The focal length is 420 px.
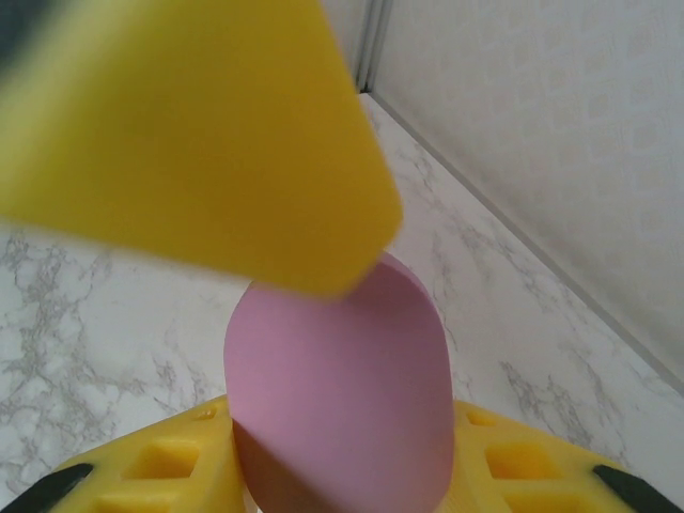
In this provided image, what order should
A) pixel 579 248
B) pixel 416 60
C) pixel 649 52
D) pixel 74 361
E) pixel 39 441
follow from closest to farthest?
pixel 39 441, pixel 74 361, pixel 649 52, pixel 579 248, pixel 416 60

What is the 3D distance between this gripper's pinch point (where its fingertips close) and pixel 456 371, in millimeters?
384

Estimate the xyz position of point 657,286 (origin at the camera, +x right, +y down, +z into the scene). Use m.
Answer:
(0.375, 0.036, 0.494)

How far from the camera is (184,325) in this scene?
431mm

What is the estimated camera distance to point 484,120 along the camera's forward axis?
63.9 cm

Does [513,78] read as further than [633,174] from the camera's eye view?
Yes

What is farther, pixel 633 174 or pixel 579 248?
pixel 579 248

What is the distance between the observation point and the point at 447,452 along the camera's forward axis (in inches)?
2.75

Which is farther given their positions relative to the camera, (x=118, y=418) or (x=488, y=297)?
(x=488, y=297)

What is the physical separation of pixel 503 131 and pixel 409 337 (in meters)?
0.62

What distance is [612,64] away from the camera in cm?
46.1

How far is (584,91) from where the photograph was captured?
19.54 inches

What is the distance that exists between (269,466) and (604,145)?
1.838 feet

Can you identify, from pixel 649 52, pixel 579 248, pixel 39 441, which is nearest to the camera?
pixel 39 441

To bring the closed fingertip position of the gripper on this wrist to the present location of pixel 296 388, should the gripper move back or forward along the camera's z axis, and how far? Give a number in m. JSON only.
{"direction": "back", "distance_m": 0.023}

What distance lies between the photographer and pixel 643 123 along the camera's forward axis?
1.483 ft

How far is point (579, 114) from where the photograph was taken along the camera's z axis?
0.51 meters

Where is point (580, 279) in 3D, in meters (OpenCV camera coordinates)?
(0.328, 0.032, 0.575)

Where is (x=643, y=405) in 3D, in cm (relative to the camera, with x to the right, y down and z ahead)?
(33.1, 16.4, 45.6)

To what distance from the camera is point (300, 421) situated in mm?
70

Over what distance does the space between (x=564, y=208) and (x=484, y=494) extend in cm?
59.2

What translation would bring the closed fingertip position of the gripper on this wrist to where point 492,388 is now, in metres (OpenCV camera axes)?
(0.156, 0.104, 0.347)

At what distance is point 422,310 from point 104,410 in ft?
1.29

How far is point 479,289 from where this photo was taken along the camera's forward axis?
52.9 cm

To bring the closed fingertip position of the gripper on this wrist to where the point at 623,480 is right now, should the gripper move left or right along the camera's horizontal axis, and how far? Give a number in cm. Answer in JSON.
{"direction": "right", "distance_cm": 3.9}

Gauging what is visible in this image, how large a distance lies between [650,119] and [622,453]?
1.153 ft

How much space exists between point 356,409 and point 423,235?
1.709 ft
